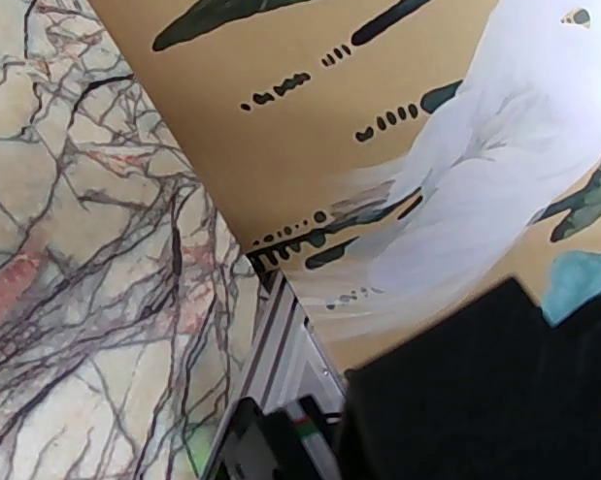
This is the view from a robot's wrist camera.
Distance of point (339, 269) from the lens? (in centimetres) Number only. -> 75.8
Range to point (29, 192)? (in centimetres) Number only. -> 41.2
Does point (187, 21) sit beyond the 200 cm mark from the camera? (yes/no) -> no
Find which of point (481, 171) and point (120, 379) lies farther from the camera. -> point (481, 171)
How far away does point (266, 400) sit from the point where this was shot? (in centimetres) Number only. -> 61.2
